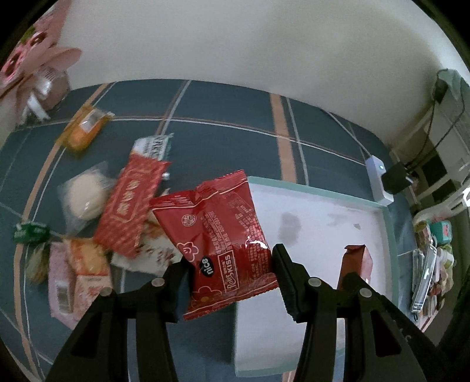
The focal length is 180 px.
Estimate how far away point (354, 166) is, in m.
0.325
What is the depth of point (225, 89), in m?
0.344
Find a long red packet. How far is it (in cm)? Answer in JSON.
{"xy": [131, 206], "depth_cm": 16.5}
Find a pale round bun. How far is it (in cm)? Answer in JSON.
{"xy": [85, 197], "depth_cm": 15.5}
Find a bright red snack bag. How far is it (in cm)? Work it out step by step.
Pixel: (219, 244)
Edges: (182, 255), (262, 230)
Size in pixels = √((262 - 182)² + (255 - 230)²) = 84 px
True size ≈ 4.6 cm
Distance = focal length × true size / size in pixels = 180 × 4.6 / 84 = 9.9 cm
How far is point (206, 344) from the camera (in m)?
0.150
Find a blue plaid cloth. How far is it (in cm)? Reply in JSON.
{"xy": [229, 138], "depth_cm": 27.7}
